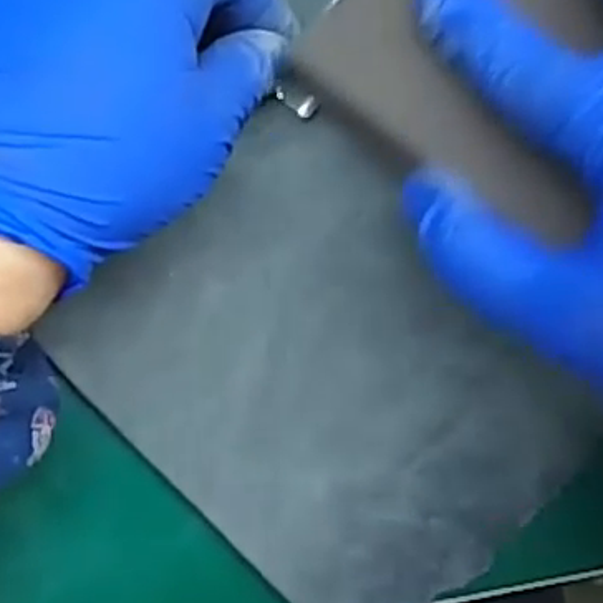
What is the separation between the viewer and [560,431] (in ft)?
1.00

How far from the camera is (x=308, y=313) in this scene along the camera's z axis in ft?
0.95

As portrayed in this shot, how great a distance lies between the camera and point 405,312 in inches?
11.64

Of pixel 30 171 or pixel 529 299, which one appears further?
pixel 529 299

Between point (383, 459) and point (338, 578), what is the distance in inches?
1.38

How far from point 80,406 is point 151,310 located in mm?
32

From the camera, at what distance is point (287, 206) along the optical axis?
28.6cm

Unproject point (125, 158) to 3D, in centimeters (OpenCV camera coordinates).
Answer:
(-3.7, -3.0, 20.6)

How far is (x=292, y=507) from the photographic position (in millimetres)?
288

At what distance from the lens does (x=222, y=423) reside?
0.930 feet

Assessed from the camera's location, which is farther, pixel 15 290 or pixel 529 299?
pixel 529 299

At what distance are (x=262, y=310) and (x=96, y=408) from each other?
0.176 ft

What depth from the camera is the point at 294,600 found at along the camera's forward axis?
288 millimetres

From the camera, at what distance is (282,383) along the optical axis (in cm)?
28.8

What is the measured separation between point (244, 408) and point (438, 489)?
0.06 m

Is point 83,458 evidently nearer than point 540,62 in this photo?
No

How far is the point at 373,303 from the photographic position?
294 millimetres

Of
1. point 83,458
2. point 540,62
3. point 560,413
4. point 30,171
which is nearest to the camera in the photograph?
point 30,171

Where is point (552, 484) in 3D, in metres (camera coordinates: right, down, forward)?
(0.071, 0.052, 0.306)

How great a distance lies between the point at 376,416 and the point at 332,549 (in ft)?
0.13

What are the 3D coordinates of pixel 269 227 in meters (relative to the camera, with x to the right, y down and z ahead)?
(-0.009, -0.021, 0.285)

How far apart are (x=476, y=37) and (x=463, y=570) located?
15.1 cm

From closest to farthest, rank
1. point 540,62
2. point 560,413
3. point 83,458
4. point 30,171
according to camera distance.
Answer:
point 30,171, point 540,62, point 83,458, point 560,413
